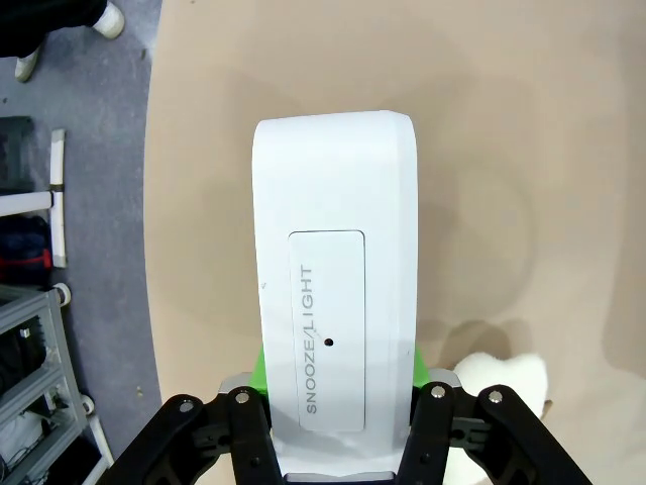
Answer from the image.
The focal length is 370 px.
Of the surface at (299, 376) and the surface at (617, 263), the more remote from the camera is the surface at (617, 263).
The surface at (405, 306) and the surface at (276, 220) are 0.044 m apart.
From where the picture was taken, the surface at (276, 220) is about 0.101 m away.
